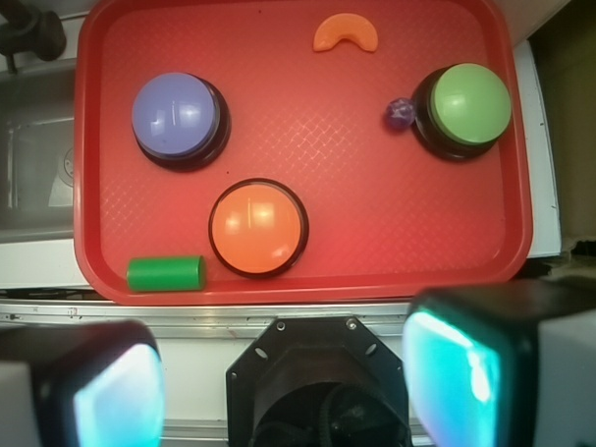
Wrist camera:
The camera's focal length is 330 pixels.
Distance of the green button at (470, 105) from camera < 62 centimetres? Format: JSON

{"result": true}

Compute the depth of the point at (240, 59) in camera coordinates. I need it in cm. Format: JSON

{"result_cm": 30}

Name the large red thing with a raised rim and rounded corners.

It is a tray.

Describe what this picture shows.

A red tray holds three round push buttons with purple, orange and green tops, along with an orange crescent, a green cylinder and a small purple faceted ball, with the gripper at the bottom of the view.

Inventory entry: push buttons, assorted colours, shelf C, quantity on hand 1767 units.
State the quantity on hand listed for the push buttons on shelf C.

The quantity on hand is 1767 units.

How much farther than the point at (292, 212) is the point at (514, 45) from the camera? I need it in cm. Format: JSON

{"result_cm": 4}

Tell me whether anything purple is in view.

Yes, there is.

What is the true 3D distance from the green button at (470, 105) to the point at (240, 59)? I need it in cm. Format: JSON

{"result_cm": 21}

